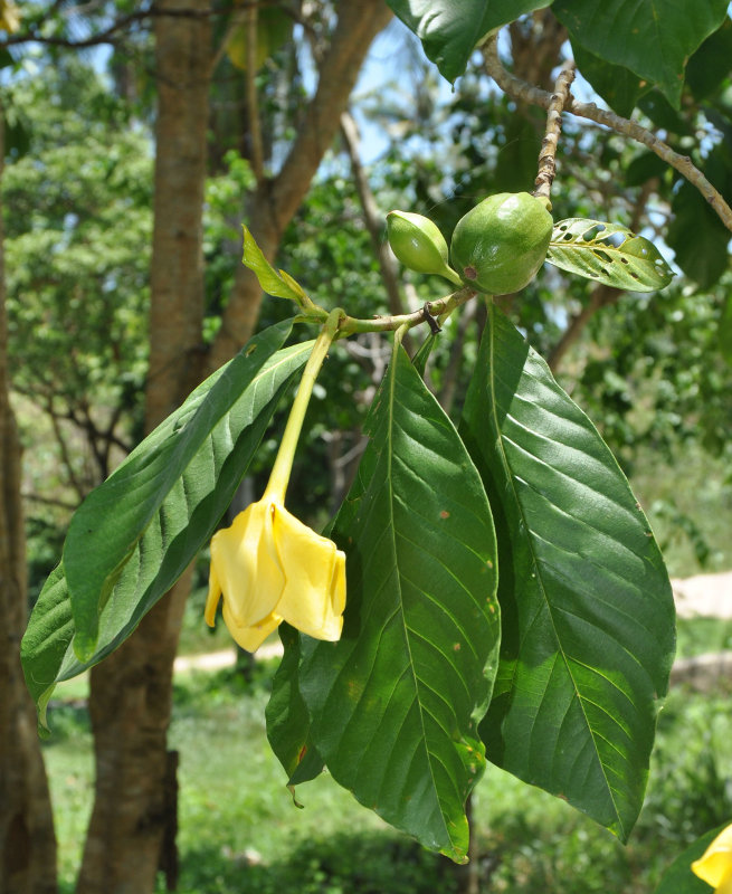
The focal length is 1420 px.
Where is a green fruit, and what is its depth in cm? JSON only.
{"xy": [502, 243], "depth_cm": 53.9}
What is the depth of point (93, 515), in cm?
51.4
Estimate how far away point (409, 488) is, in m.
0.552
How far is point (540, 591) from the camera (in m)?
0.567
